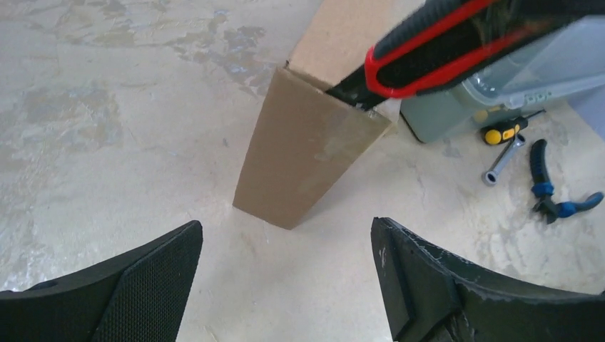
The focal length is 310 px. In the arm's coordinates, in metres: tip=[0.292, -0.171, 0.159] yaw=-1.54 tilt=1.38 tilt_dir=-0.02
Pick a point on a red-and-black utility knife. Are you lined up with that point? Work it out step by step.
Red-and-black utility knife: pixel (459, 33)
Where the gripper would land if it went straight down: (253, 282)
Gap right in the image ≈ 0.039 m
Gap up in the image ≈ 0.042 m
Image right, in the arm's axes = (cos(yaw), sin(yaw)) = (cos(-1.54), sin(-1.54)) = (0.031, -1.000)
Image up, in the arm's axes = (-sin(yaw), cos(yaw)) = (1.000, 0.031)
Move = gap right × image right + gap up × image up = 0.039 × (0.031, -1.000) + 0.042 × (1.000, 0.031) = (0.043, -0.038) m
New position = tip + move = (0.292, -0.171) + (0.043, -0.038) = (0.335, -0.209) m
Distance to move = √(0.043² + (-0.038)²) = 0.057 m
Lined up (within 0.02 m)? 0.057 ≥ 0.02, so no
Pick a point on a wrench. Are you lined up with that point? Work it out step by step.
Wrench: pixel (490, 176)
Where the gripper would land if it went straight down: (253, 282)
Gap right in the image ≈ 0.309 m
Gap up in the image ≈ 0.155 m
Image right, in the arm's axes = (cos(yaw), sin(yaw)) = (cos(-1.54), sin(-1.54)) = (0.031, -1.000)
Image up, in the arm's axes = (-sin(yaw), cos(yaw)) = (1.000, 0.031)
Move = gap right × image right + gap up × image up = 0.309 × (0.031, -1.000) + 0.155 × (1.000, 0.031) = (0.165, -0.304) m
New position = tip + move = (0.292, -0.171) + (0.165, -0.304) = (0.457, -0.475) m
Distance to move = √(0.165² + (-0.304)²) = 0.346 m
Lined up (within 0.02 m)? 0.346 ≥ 0.02, so no
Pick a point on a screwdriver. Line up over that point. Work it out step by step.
Screwdriver: pixel (499, 132)
Where the gripper would land if it went straight down: (253, 282)
Gap right in the image ≈ 0.322 m
Gap up in the image ≈ 0.214 m
Image right, in the arm's axes = (cos(yaw), sin(yaw)) = (cos(-1.54), sin(-1.54)) = (0.031, -1.000)
Image up, in the arm's axes = (-sin(yaw), cos(yaw)) = (1.000, 0.031)
Move = gap right × image right + gap up × image up = 0.322 × (0.031, -1.000) + 0.214 × (1.000, 0.031) = (0.224, -0.315) m
New position = tip + move = (0.292, -0.171) + (0.224, -0.315) = (0.516, -0.486) m
Distance to move = √(0.224² + (-0.315)²) = 0.387 m
Lined up before the move (within 0.02 m)? 0.387 ≥ 0.02, so no
